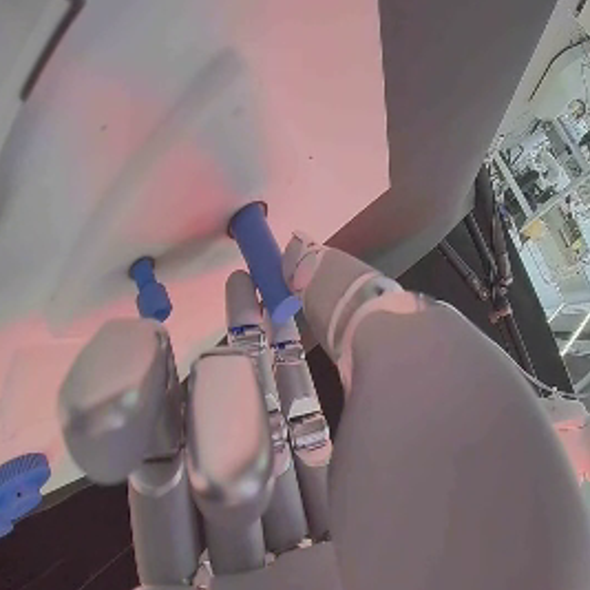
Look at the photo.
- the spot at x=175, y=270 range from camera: 14.1 centimeters.
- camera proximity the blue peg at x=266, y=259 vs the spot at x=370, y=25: The spot at x=370, y=25.
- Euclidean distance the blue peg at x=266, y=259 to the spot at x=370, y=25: 8.6 centimeters.
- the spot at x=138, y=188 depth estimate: 9.5 centimeters.
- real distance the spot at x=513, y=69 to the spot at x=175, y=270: 24.9 centimeters.
